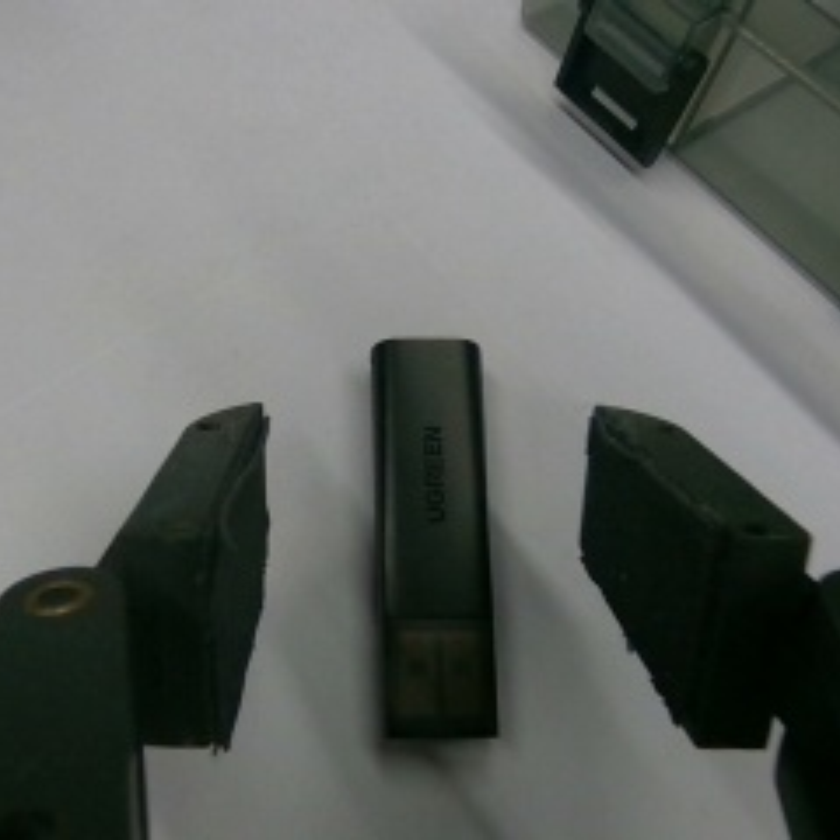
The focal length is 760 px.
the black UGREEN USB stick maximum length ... 6 centimetres
